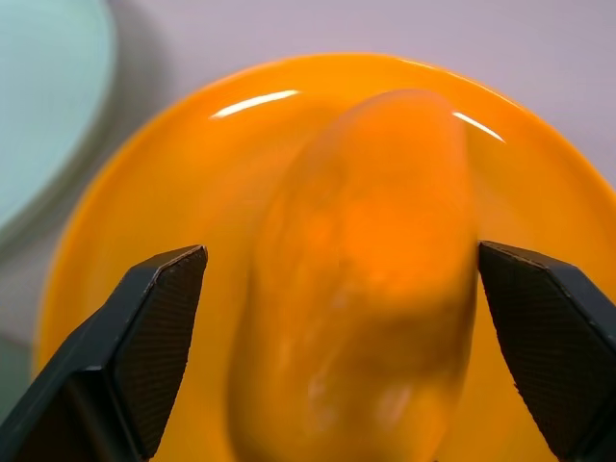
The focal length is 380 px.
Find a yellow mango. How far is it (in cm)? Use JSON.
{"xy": [349, 363], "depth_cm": 7.5}
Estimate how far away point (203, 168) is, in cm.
14.9
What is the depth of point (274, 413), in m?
0.078
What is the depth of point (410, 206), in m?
0.085
